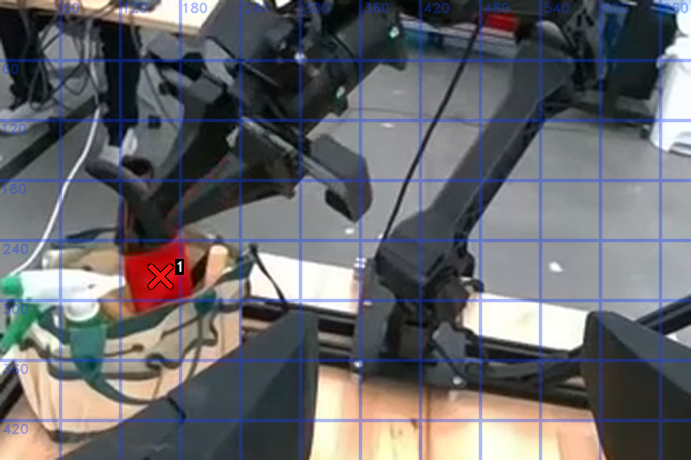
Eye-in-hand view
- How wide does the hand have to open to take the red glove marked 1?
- Probably around 0.055 m.
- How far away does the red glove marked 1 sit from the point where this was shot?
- Somewhere near 0.600 m.
